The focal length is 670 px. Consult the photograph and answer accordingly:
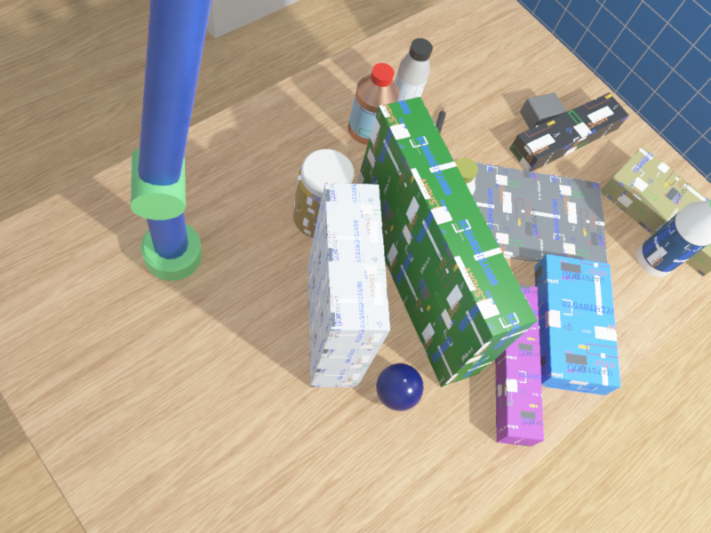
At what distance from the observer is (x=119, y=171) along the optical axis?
2.925ft

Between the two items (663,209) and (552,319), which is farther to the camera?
(663,209)

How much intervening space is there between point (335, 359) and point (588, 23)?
2.955 feet

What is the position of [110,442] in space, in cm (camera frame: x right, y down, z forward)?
(-27.3, 19.7, 74.3)

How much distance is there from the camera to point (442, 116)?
1.00 m

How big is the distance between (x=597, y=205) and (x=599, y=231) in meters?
0.04

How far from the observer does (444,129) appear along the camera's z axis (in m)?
1.01

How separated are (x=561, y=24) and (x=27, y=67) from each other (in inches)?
52.52

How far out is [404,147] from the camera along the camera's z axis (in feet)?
2.44

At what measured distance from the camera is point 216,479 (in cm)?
74.3

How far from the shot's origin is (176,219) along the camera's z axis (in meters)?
0.74

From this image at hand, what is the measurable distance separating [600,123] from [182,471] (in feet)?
2.53

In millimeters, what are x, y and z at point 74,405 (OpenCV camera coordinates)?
(-319, 158, 754)

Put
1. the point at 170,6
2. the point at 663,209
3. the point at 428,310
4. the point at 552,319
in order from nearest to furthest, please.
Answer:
the point at 170,6, the point at 428,310, the point at 552,319, the point at 663,209

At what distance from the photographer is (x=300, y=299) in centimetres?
85.2

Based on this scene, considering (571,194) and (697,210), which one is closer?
(697,210)

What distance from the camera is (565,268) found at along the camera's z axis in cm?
88.5

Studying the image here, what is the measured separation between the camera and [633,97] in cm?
125.7

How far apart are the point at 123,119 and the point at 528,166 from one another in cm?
114.3

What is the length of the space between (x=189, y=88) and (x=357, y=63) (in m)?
0.54

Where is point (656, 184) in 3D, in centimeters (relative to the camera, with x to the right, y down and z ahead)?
(44.0, -12.0, 97.3)

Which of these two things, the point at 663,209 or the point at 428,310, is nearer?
the point at 428,310

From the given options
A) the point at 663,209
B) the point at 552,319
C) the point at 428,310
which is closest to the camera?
the point at 428,310
